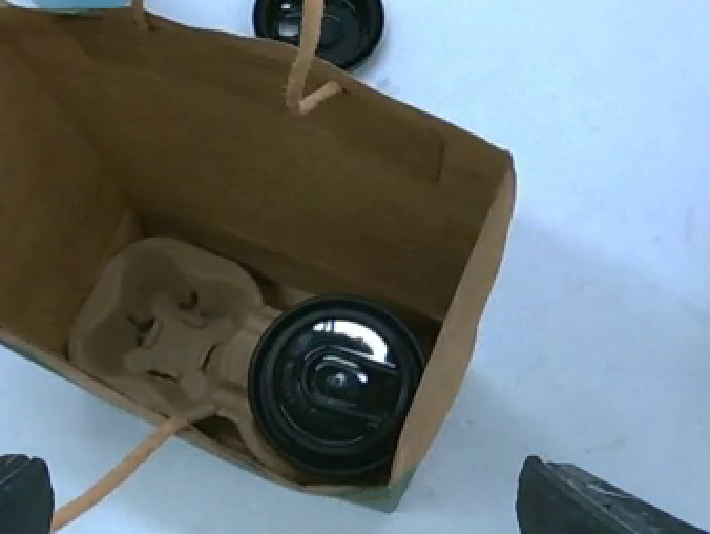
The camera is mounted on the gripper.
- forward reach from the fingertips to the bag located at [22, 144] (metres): 0.210
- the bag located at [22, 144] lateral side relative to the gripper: left
